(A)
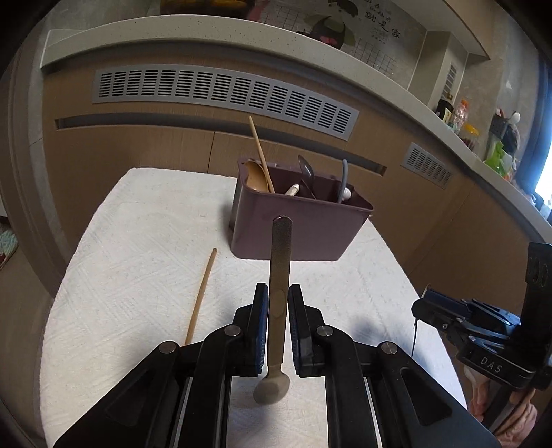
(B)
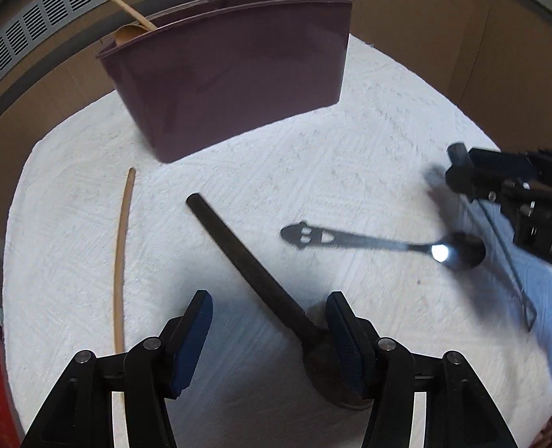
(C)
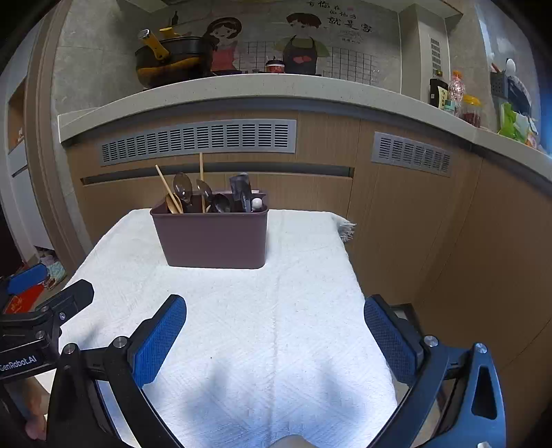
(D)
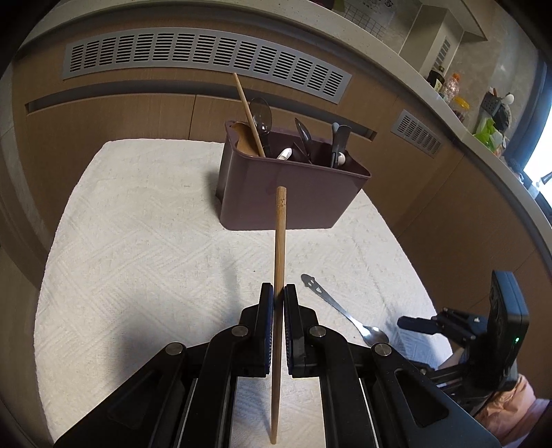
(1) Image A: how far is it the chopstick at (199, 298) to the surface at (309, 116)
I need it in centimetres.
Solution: 39.4 centimeters
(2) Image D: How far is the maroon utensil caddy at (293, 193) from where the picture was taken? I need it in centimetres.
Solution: 23.9 centimeters
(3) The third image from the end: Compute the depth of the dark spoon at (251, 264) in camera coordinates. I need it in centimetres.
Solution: 13.7 centimeters
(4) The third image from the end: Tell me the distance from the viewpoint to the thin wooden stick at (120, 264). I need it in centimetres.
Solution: 14.0 centimeters
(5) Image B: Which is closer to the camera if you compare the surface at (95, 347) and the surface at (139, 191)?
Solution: the surface at (95, 347)
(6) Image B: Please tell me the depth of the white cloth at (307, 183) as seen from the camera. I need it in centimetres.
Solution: 16.4 centimeters
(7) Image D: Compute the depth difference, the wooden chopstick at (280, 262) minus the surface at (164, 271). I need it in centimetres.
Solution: -6.4 centimeters
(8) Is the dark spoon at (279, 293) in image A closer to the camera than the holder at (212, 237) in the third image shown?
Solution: yes
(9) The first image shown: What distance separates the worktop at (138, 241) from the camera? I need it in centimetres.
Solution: 24.3 centimeters
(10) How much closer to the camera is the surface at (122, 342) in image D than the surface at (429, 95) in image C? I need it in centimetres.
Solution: 48.2 centimeters
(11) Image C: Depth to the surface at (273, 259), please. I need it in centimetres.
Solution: 37.8 centimeters
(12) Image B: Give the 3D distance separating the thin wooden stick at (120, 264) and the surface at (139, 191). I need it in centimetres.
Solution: 6.0 centimeters
